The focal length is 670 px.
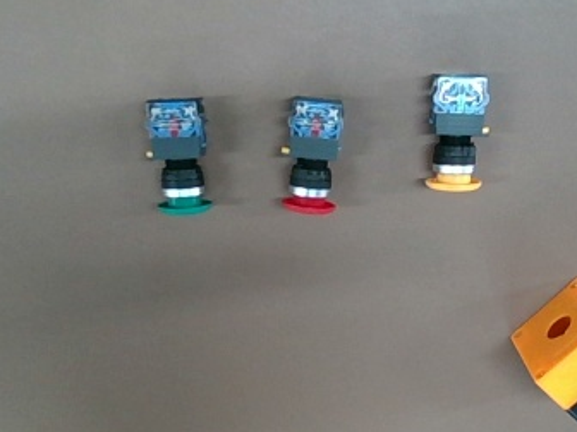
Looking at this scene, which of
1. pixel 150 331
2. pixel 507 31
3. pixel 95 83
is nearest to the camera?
pixel 507 31

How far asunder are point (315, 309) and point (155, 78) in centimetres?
20.3

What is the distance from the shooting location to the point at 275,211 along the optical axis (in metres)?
0.492

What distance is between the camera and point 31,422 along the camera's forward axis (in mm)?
554

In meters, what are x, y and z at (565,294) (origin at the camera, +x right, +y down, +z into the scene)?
(0.209, 0.059, 0.483)

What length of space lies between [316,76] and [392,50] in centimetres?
5.4

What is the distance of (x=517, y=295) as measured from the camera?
0.495 m

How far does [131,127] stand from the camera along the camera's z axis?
48.3cm

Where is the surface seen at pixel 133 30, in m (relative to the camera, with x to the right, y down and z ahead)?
(-0.102, -0.123, 0.465)

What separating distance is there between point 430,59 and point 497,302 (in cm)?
18.9

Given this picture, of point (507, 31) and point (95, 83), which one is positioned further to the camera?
point (95, 83)

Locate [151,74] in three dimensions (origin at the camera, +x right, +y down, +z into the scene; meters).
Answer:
(-0.092, -0.095, 0.472)

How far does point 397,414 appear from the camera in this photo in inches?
20.86

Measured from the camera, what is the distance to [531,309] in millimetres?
497

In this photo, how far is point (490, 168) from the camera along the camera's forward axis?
471mm

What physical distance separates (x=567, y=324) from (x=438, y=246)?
0.356 feet

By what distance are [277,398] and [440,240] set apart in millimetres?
185

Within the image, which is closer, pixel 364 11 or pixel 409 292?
pixel 364 11

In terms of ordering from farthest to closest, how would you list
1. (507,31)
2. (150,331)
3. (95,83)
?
(150,331) → (95,83) → (507,31)

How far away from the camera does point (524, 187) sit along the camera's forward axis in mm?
473

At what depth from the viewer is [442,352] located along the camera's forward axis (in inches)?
20.16

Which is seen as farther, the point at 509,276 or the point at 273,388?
the point at 273,388

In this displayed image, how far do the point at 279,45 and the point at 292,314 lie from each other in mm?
198
